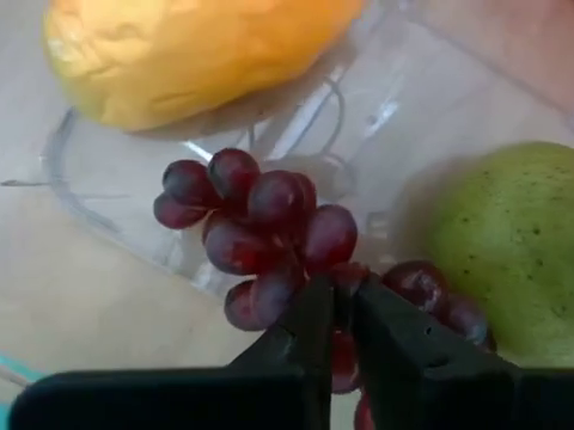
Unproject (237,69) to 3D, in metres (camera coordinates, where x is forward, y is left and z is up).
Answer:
(0.120, 0.015, 0.045)

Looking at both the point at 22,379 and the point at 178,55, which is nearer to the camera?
the point at 178,55

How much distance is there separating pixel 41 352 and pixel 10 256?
45 millimetres

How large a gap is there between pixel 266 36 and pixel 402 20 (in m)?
0.082

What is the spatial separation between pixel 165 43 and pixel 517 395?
0.113 meters

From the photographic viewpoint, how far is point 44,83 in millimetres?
167

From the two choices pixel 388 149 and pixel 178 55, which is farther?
pixel 388 149

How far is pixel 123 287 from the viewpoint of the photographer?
174 millimetres

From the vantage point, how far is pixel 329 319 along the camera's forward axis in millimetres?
78

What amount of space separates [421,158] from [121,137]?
0.428 feet

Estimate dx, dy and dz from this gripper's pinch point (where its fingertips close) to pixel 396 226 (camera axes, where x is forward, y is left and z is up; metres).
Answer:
(0.062, -0.033, 0.015)

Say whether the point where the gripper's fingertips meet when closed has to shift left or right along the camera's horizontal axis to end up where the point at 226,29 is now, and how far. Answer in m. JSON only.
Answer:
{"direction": "left", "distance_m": 0.032}

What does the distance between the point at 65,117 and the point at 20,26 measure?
0.132ft

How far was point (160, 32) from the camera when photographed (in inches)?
4.24

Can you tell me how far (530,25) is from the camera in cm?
16.4

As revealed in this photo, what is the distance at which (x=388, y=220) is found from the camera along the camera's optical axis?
0.171 meters

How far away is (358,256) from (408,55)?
0.090 meters

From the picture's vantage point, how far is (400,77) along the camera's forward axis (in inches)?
6.54

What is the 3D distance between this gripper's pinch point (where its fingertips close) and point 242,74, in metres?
0.072

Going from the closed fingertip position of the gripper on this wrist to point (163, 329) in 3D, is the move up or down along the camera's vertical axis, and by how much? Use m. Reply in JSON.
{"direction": "down", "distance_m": 0.031}

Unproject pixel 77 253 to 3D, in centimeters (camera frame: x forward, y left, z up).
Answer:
(17.3, 9.1, -1.7)

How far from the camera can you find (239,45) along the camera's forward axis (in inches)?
4.46

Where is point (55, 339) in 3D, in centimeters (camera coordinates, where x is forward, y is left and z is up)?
(17.5, 10.3, -5.6)

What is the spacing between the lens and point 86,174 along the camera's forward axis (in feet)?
0.557

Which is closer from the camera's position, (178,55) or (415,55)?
(178,55)
